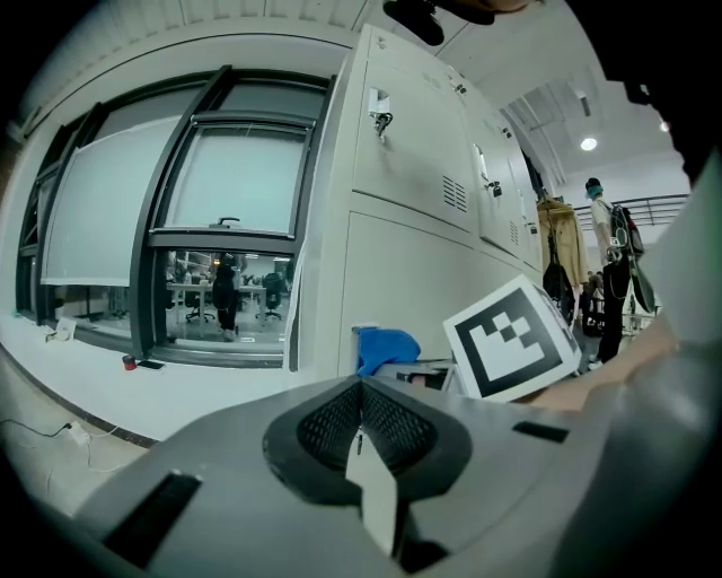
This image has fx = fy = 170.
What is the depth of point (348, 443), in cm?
8.4
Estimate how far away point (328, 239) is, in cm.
19.9
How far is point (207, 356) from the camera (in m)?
0.720
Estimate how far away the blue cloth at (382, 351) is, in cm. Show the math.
Real span ≈ 7.7 cm
Edges: (358, 351), (420, 351)
Span in pixels = 420 - 358 = 62 px
Depth = focal length × real span / span in pixels = 170 × 7.7 / 62 = 21.1 cm
